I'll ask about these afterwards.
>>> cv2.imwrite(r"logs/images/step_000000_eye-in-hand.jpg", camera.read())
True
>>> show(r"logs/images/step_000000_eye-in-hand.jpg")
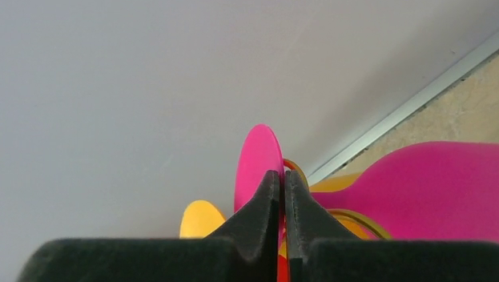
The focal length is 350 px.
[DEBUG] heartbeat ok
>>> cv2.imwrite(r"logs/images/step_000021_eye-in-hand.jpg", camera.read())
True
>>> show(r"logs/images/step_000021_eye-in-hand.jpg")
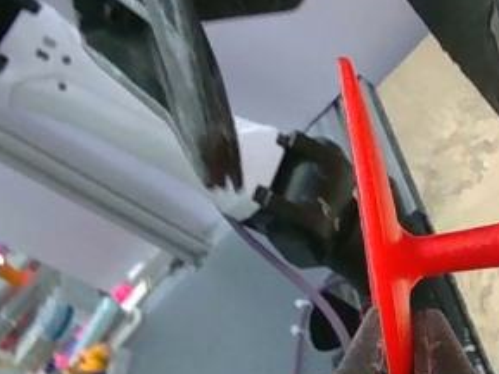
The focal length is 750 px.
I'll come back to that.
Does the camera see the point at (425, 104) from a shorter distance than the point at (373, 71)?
yes
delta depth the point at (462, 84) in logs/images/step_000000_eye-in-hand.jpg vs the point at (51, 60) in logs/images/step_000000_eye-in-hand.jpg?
111 millimeters
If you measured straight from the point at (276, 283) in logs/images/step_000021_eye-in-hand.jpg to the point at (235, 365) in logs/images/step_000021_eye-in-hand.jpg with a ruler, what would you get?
93 millimeters
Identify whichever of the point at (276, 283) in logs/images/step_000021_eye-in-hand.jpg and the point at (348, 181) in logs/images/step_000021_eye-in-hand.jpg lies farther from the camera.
the point at (276, 283) in logs/images/step_000021_eye-in-hand.jpg
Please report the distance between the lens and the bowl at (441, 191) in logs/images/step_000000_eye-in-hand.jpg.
167 millimeters
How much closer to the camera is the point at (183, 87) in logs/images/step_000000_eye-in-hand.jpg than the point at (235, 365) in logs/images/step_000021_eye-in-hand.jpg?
387 millimeters
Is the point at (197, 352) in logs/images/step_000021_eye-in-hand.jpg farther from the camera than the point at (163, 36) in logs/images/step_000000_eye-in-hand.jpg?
yes
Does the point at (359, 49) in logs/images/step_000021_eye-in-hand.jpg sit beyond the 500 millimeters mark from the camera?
yes
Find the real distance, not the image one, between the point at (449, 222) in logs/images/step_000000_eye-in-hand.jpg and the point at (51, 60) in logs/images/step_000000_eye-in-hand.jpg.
329 millimeters
